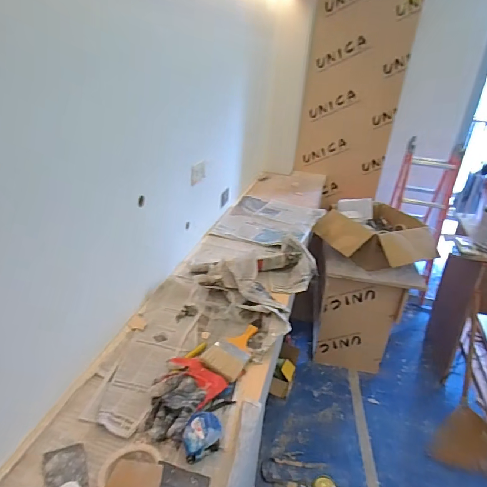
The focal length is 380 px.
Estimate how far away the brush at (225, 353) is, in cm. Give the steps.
Edge pixels: (251, 325), (218, 374)
True size across the view: about 15.1 cm
Apparent size = sqrt((251 - 218)^2 + (374 - 325)^2) = 59 px
Depth = focal length * true size / apparent size = 380 * 15.1 / 59 = 97.3 cm
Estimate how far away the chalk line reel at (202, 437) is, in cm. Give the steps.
Edge pixels: (199, 412), (199, 461)
True size across the view: about 9.6 cm
Apparent size = 461 - 412 = 49 px
Depth = focal length * true size / apparent size = 380 * 9.6 / 49 = 74.4 cm
